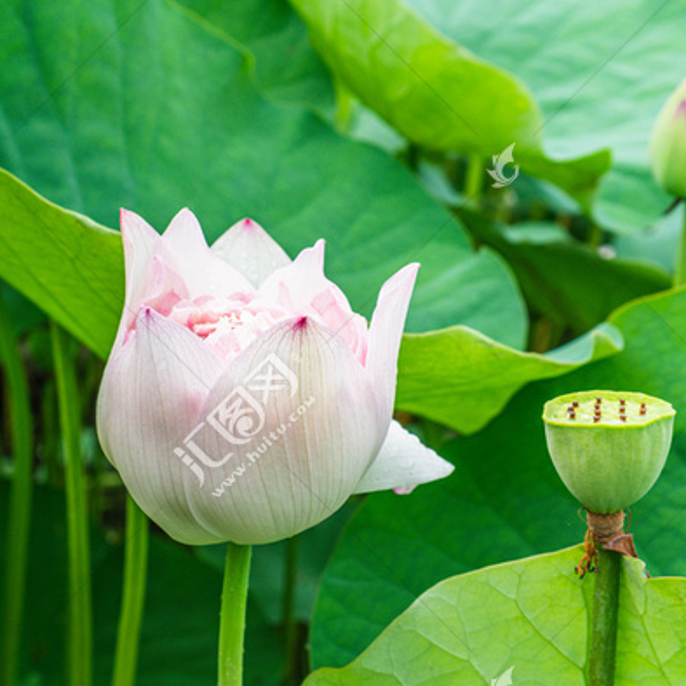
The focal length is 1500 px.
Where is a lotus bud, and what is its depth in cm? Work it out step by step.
Pixel: (251, 385)
Opposite edges: (122, 228), (408, 490)
Apparent span = √((408 − 122)² + (490 − 228)²) = 388 px
Physical span ≈ 14.8 cm
Distance = focal length × physical span / apparent span = 1500 × 14.8 / 388 = 57.2 cm
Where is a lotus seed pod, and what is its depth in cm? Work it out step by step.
Pixel: (608, 444)
Opposite edges: (549, 437), (667, 453)
Apparent span = √((667 − 549)² + (453 − 437)²) = 119 px
Physical span ≈ 4.6 cm
Distance = focal length × physical span / apparent span = 1500 × 4.6 / 119 = 58.0 cm
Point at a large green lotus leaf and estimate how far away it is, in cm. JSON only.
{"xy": [150, 154], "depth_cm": 87.6}
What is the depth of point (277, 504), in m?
0.575
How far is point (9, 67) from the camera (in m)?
0.863
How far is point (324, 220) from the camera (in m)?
0.902
